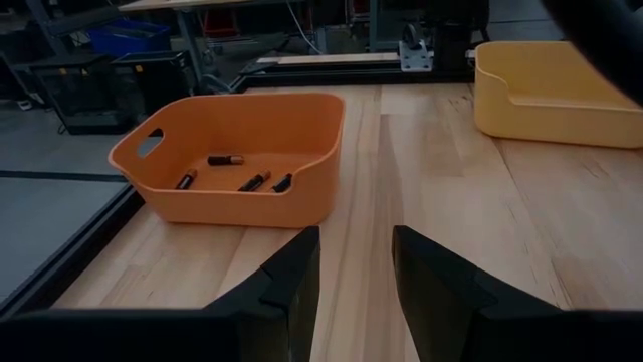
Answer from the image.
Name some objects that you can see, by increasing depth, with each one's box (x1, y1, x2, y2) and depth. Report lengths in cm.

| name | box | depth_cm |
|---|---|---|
| orange plastic bin | [110, 94, 344, 227] | 39.4 |
| yellow plastic bin | [474, 42, 643, 148] | 46.5 |
| black battery | [112, 51, 197, 116] | 213.7 |
| blue plastic bin | [87, 19, 171, 57] | 284.1 |

